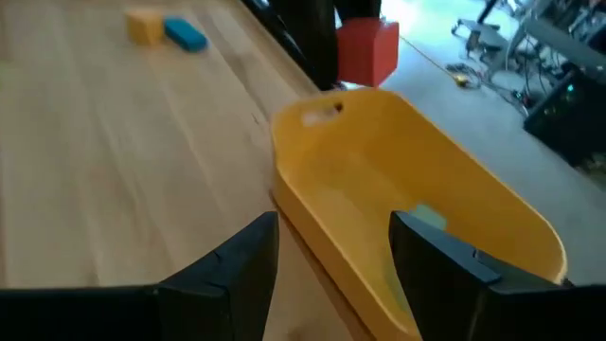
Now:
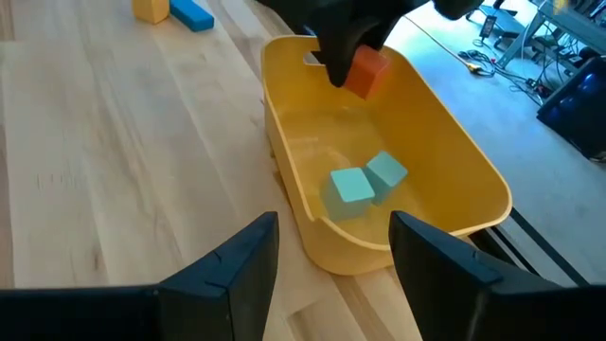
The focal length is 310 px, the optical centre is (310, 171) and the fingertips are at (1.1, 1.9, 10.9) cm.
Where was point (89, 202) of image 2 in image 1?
[85, 225]
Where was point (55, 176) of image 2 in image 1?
[52, 202]
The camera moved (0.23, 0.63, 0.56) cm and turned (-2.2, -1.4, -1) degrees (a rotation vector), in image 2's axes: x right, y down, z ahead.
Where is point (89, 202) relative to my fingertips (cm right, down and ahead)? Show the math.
Match in image 1: (85, 225)
Lens distortion: small
Without the rotation = (85, 225) rotated by (2.2, 1.4, 1) degrees = (97, 208)
Parallax in x = 97 - 89 = 8 px, too small to triangulate
Depth by eye ≈ 22.0 cm
Right of the camera ≈ -15.9 cm
Down from the camera ≈ 2.2 cm
From the fingertips = (right, down, depth) - fingertips = (-15.9, 2.2, 22.0) - (1.1, 1.9, 10.9) = (-17.0, 0.3, 11.1) cm
Would the fingertips close on that exact spot? no
